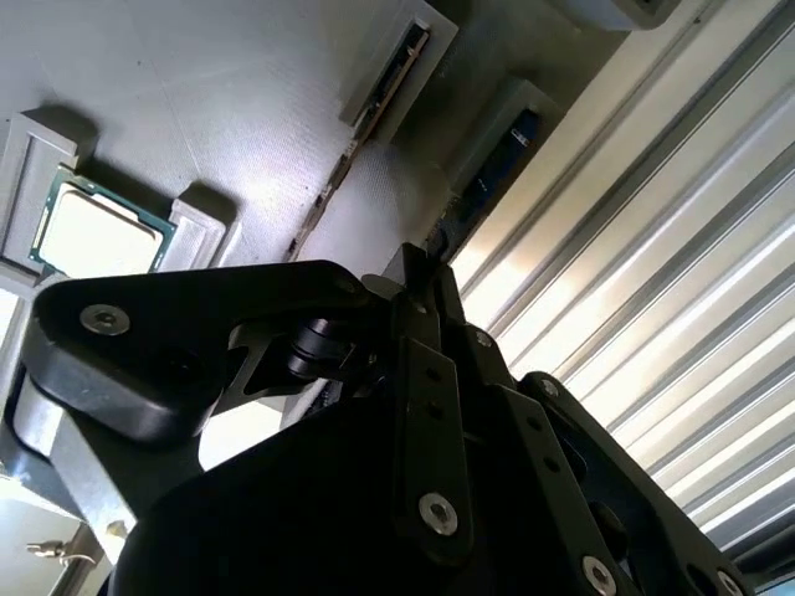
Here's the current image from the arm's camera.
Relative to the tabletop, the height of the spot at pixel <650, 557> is 0.112 metres.
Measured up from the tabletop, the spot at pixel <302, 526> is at 0.120 metres.
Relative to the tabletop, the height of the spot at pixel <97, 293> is 0.091 metres.
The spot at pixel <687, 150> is 0.000 metres above the tabletop.
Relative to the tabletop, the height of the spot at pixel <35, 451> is 0.103 metres.
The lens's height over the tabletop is 0.161 metres.
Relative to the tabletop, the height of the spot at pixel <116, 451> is 0.110 metres.
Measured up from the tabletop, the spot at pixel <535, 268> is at 0.000 metres.
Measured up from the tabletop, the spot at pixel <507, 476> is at 0.105 metres.
